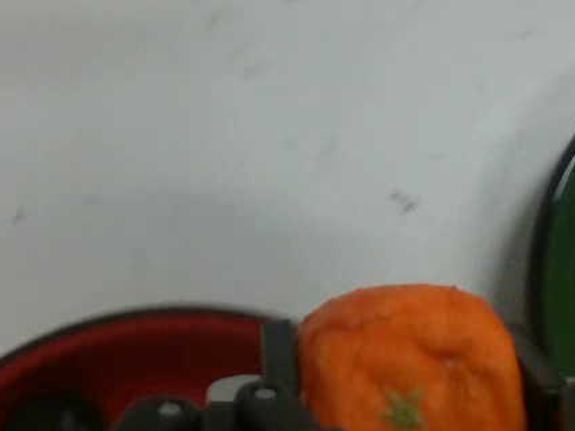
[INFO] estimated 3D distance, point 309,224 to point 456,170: 6.0 centimetres
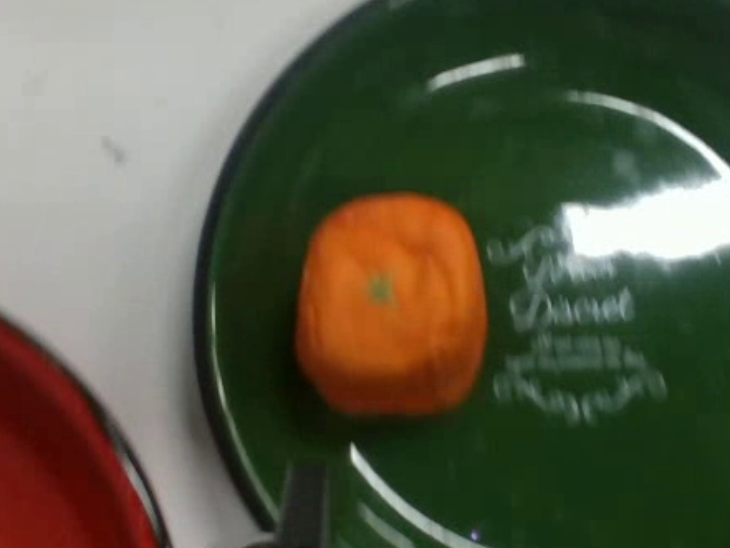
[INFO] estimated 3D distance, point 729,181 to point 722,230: 1.7 centimetres
